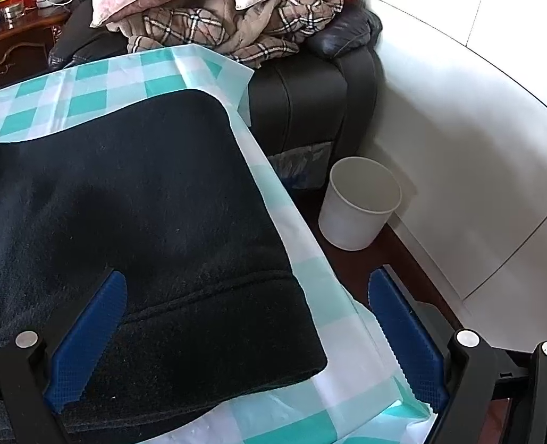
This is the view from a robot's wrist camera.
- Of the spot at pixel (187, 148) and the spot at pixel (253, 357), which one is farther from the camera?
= spot at pixel (187, 148)
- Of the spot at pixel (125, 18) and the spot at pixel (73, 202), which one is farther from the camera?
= spot at pixel (125, 18)
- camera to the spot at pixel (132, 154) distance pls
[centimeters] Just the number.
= 20.4
